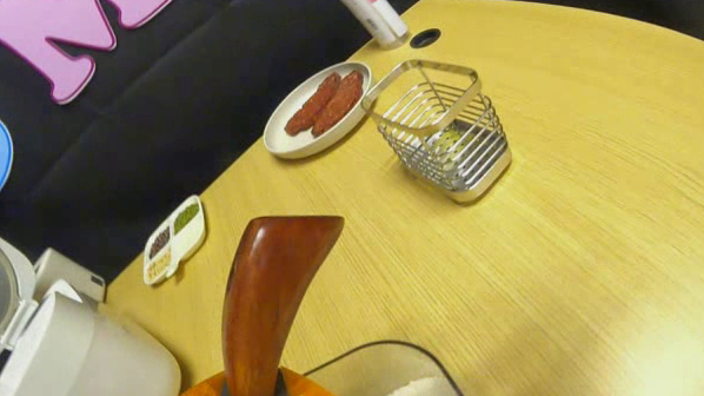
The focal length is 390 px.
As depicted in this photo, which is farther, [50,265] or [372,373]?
[50,265]

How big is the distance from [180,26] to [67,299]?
59.8cm

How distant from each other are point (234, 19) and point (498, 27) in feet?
1.614

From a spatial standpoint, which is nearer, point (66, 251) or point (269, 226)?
point (269, 226)

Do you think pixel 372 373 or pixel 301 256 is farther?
pixel 372 373

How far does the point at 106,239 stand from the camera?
0.709 metres

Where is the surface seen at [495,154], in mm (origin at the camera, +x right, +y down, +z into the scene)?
(121, -40, 298)

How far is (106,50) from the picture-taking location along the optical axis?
0.553m

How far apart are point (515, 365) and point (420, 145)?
200 mm

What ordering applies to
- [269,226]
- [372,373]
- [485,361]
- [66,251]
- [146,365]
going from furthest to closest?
[66,251], [146,365], [372,373], [485,361], [269,226]

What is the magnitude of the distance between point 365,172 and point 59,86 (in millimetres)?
607

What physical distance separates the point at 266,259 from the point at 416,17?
0.649 meters

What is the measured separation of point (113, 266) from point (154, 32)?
1.990 ft

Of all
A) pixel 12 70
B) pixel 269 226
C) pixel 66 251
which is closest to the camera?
pixel 269 226

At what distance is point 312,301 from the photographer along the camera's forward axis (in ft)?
1.125

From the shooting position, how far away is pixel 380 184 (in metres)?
0.400

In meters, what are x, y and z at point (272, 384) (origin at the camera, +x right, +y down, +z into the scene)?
(-0.022, 0.068, 0.106)

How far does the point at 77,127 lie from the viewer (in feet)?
1.920

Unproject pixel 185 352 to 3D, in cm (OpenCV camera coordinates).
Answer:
(-18.8, 21.2, 38.4)

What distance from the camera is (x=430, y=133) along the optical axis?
263mm

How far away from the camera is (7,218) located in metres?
0.567

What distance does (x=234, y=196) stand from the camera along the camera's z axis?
577 millimetres

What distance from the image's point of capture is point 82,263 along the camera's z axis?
0.701 m
